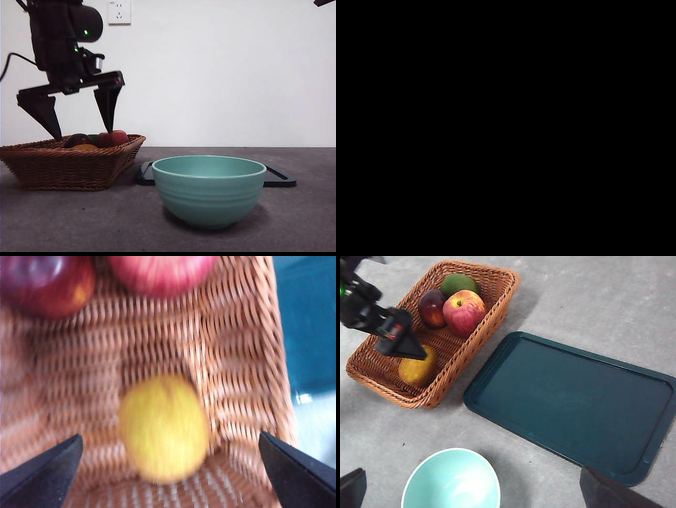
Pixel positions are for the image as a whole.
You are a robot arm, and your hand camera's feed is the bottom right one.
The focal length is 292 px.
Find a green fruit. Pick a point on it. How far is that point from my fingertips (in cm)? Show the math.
Where the fingertips would meet: pixel (475, 476), depth: about 12.3 cm
Green fruit: pixel (459, 282), depth: about 51.1 cm
Ahead = object depth - fingertip depth = 51.1 - 12.3 = 38.8 cm
Right of the fingertips: about -2.4 cm
Down from the fingertips: about -24.5 cm
Distance = sqrt(ahead^2 + right^2 + down^2) = sqrt(38.8^2 + (-2.4)^2 + (-24.5)^2) = 46.0 cm
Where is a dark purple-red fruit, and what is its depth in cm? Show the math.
Location: (432, 308)
Edges: (431, 326), (432, 289)
Apparent size = sqrt((432 - 431)^2 + (326 - 289)^2) = 37 px
True size: about 6.2 cm
Distance = focal length * true size / apparent size = 292 * 6.2 / 37 = 48.9 cm
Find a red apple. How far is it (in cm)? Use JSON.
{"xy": [463, 311], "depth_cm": 46.1}
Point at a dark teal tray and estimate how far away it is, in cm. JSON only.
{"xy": [579, 404], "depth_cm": 40.2}
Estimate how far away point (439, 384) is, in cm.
41.6
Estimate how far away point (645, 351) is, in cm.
41.8
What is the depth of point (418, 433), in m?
0.460
